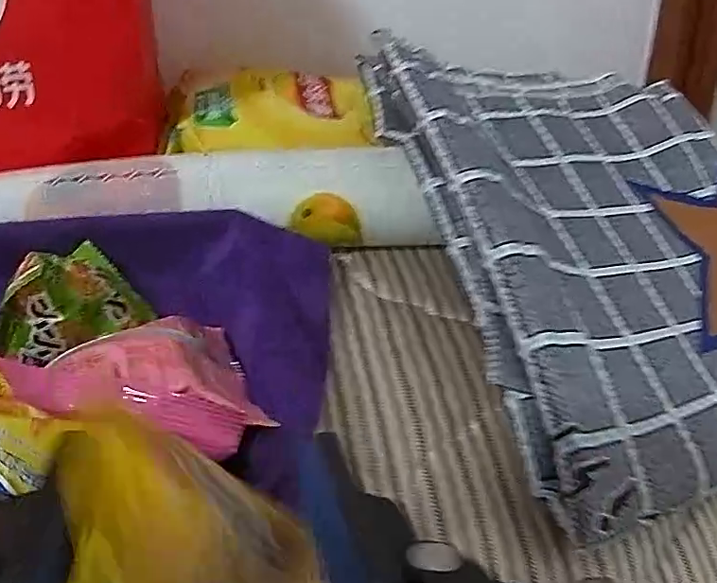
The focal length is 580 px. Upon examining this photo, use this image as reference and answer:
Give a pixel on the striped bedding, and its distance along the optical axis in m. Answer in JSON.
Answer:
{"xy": [476, 502], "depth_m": 0.223}

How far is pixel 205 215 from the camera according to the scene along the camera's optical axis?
28.3 cm

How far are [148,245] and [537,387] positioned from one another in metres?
0.195

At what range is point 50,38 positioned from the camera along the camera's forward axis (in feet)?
0.858

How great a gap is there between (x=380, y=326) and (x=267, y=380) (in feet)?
0.318

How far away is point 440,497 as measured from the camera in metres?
0.224

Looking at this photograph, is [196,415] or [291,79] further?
[291,79]

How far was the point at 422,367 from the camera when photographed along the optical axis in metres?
0.276

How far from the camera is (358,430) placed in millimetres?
244

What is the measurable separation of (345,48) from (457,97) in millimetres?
157

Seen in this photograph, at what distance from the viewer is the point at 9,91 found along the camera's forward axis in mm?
274

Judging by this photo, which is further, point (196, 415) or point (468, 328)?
point (468, 328)

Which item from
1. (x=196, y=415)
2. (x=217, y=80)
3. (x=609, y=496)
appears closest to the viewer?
(x=196, y=415)

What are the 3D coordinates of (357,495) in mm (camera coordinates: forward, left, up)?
(100, -1, -36)

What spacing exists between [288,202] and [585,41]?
0.353 m

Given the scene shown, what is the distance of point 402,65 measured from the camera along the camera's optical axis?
313 mm

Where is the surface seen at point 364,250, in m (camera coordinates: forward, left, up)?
(0.341, -0.004, 0.024)

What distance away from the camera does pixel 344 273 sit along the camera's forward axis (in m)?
0.321
